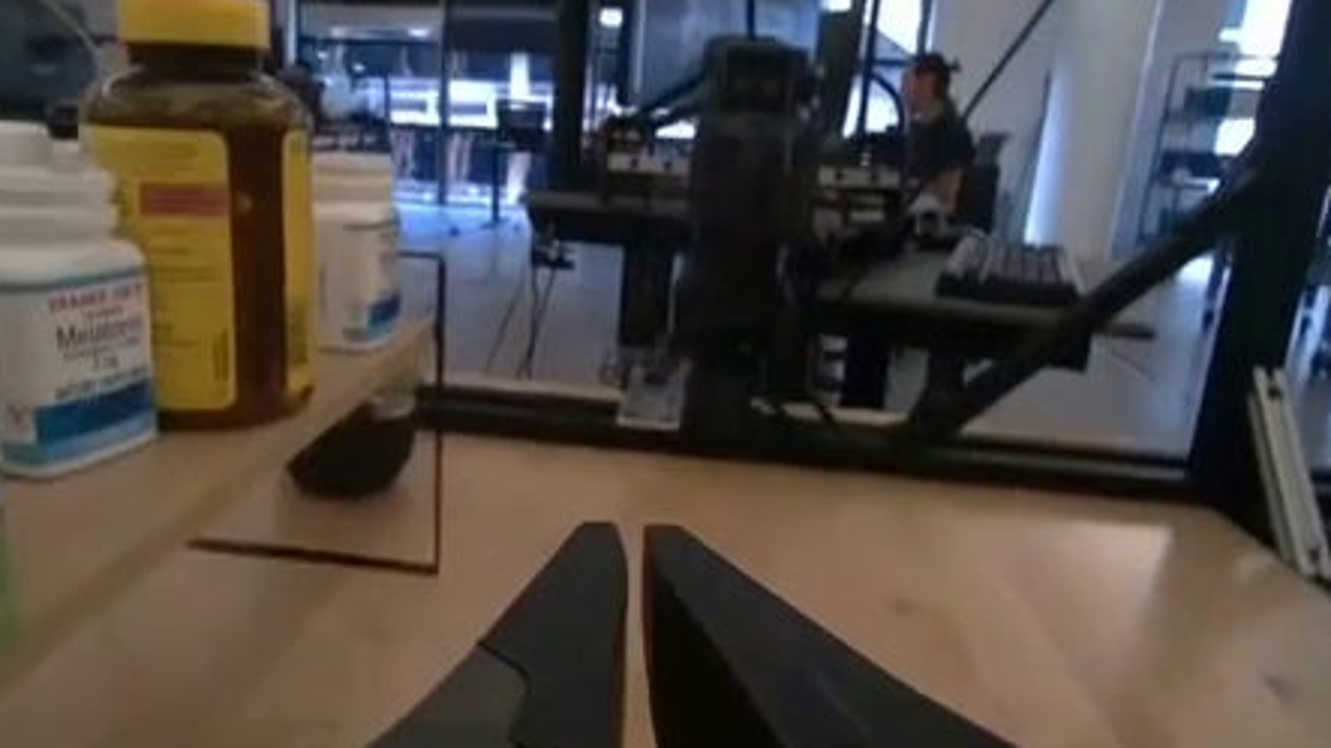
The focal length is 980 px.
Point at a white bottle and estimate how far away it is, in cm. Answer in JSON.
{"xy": [43, 256], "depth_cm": 25.2}
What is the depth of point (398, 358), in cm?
44.5
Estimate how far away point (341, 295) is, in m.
0.418
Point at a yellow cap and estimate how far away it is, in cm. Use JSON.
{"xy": [169, 16], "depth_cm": 28.6}
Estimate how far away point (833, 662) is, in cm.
7.2
